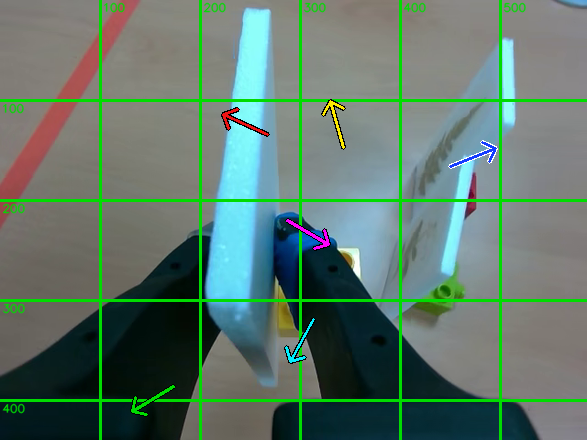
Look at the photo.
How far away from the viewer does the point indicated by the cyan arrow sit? approx. 0.224 m
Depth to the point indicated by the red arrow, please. approx. 0.306 m
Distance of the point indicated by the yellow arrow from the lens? approx. 0.316 m
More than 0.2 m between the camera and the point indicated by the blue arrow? yes
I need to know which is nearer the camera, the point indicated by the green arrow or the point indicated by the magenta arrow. the point indicated by the green arrow
